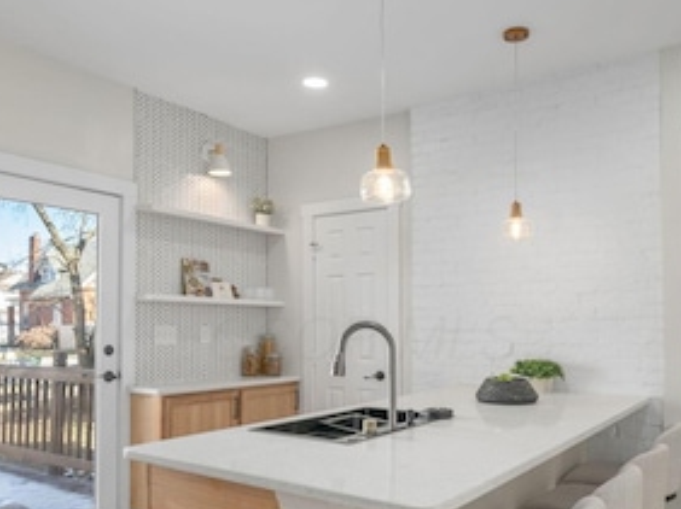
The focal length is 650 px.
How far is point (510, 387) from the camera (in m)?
3.119
